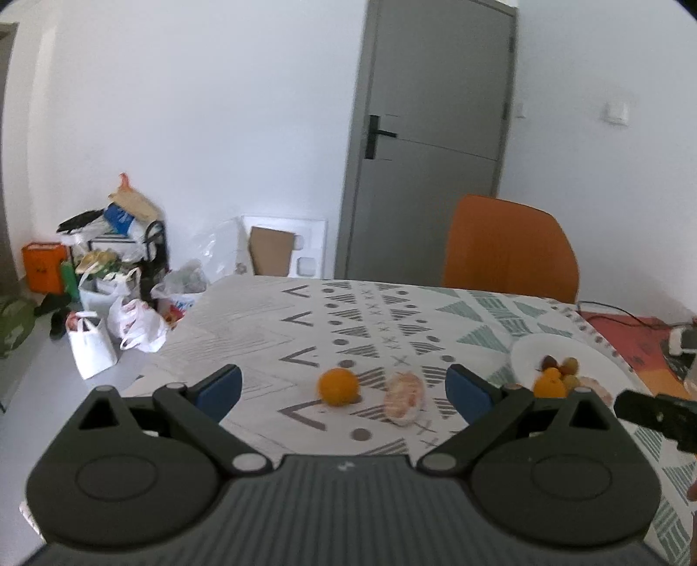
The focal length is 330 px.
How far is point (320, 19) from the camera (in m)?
1.212
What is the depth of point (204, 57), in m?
1.237
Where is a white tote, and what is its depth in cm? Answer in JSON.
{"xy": [93, 350], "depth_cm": 103.4}
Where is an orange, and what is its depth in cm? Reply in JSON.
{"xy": [337, 385], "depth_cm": 29.1}
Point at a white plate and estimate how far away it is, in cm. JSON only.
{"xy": [528, 352], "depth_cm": 36.8}
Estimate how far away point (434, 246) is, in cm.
178.9
